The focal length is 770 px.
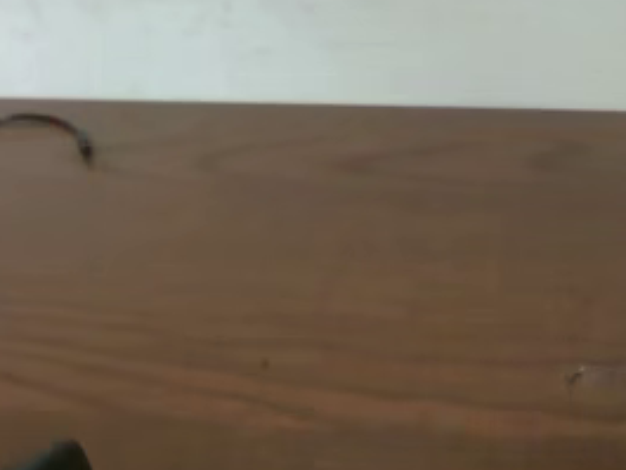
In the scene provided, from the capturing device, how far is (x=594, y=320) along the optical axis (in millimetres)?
370

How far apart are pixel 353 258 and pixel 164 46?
307 mm

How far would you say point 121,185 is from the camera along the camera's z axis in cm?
54.8

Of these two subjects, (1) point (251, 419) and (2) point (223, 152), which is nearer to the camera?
(1) point (251, 419)

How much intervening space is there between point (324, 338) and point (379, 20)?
0.998 ft

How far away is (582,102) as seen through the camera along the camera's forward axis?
22.83 inches

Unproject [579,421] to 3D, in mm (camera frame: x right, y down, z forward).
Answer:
(115, 81, 316)

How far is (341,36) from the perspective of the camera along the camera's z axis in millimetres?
608

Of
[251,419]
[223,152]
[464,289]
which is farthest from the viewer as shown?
[223,152]

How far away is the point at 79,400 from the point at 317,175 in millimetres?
225

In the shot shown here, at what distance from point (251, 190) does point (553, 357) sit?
246 mm

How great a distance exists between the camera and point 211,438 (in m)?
0.338

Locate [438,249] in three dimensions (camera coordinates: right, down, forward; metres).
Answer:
(0.073, 0.008, 0.441)

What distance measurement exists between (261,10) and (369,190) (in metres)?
0.198

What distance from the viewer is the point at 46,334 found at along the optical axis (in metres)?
0.415

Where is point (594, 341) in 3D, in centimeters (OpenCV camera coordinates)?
(13.7, 5.2, 35.6)

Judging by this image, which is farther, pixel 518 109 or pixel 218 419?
pixel 518 109

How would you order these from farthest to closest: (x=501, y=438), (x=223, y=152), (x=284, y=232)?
(x=223, y=152), (x=284, y=232), (x=501, y=438)

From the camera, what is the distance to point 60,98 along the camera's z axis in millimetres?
705

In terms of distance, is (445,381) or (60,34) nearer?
(445,381)

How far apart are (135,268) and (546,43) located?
0.338 metres

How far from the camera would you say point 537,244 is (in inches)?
16.98

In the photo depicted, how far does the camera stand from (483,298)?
396mm
